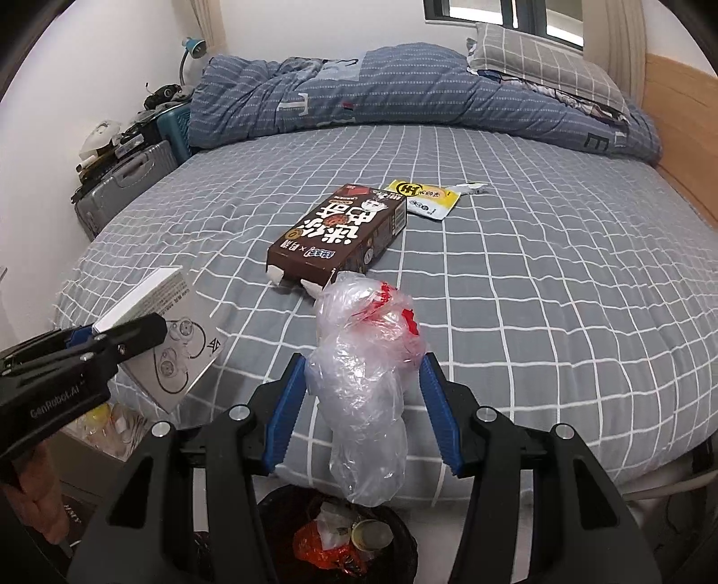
distance from camera to pixel (265, 328)? Round it. Tell me briefly.
25 centimeters or so.
Pixel (296, 219) is less than 20 centimeters from camera, true? Return a boolean.
false
I'm trying to figure out if pixel (532, 341) or pixel (432, 391) is closer to the camera. Which? Tell me briefly.
Should be pixel (432, 391).
Are the camera and pixel (536, 435) separated by more than 5 centimeters? Return a boolean.
true
Depth to pixel (220, 257), please. Round it. Tell me briefly.
It's roughly 33 centimeters from the lens.
Taking depth into account, what's the distance between pixel (296, 219) and pixel (220, 257)? Round it. Tell me briefly.
About 12 centimeters.
How far is pixel (536, 435) located from pixel (532, 341)? Round it. Tell me briefly.
Looks like 17 centimeters.
What's the depth to pixel (433, 66)? Round it. Tell me briefly.
It's about 66 centimeters away.
